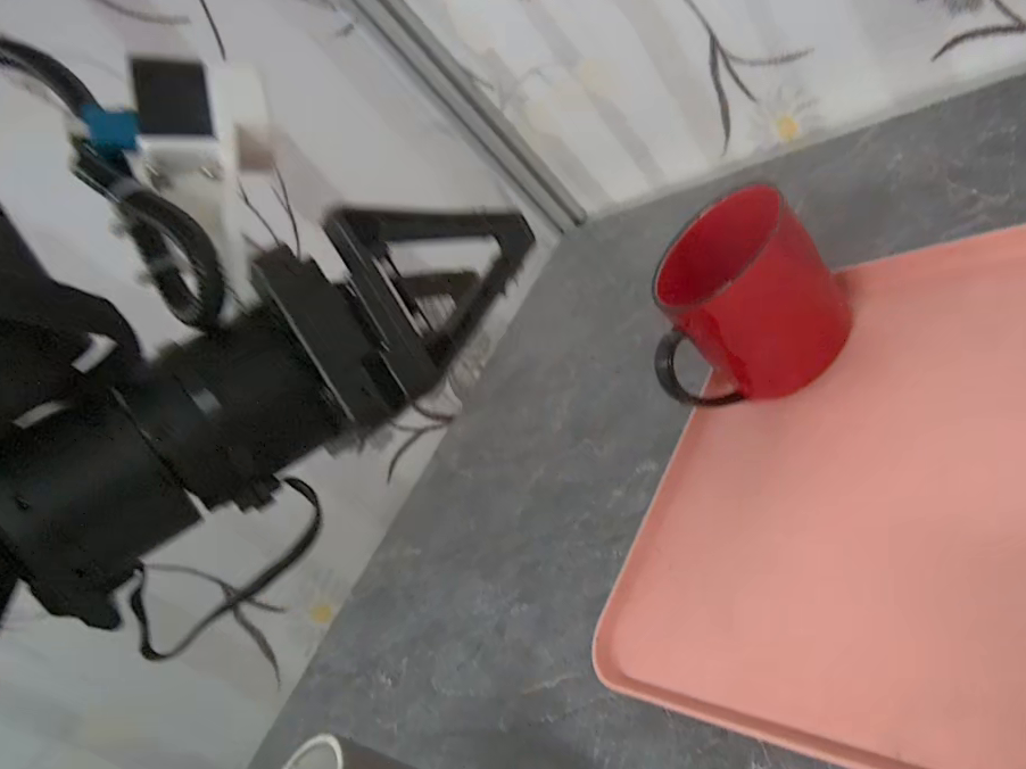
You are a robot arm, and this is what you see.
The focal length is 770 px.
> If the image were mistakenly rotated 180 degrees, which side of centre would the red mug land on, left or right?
left
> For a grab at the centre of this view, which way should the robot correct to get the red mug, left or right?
right
